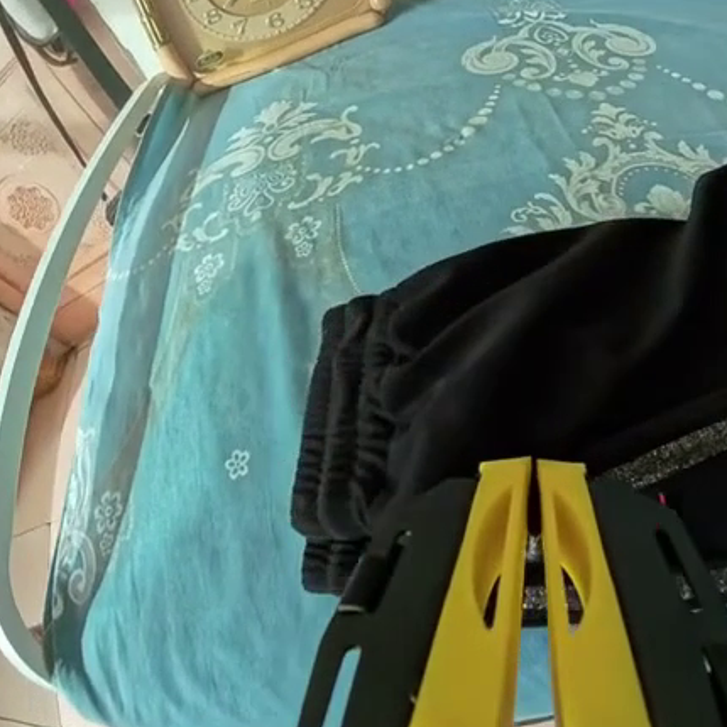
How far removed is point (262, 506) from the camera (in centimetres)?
37.0

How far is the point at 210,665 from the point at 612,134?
620mm

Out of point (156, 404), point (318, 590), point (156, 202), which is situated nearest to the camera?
point (318, 590)

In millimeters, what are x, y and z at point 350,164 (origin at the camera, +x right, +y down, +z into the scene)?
(-26, -233, 560)

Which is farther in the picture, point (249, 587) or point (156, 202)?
point (156, 202)

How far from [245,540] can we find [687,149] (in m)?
0.548

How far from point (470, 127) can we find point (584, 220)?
8.18 inches

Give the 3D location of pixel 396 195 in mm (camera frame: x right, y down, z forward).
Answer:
(26, -175, 497)

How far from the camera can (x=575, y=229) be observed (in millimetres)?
354

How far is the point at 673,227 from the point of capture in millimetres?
318

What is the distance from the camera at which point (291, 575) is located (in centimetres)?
33.1

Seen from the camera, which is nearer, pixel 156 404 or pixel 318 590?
pixel 318 590

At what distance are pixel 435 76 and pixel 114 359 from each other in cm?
53.1

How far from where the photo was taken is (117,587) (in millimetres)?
402

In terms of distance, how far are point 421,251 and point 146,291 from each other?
0.362 m

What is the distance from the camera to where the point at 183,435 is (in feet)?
1.469

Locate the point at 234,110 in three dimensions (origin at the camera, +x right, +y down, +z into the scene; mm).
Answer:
(-242, -428, 782)

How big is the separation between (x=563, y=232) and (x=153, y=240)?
0.540 m

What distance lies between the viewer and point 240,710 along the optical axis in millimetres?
306

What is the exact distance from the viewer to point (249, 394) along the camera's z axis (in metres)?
0.434

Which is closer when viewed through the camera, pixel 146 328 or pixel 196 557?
pixel 196 557

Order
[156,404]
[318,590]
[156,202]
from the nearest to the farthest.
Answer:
[318,590]
[156,404]
[156,202]

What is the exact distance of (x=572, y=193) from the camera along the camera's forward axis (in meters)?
0.411
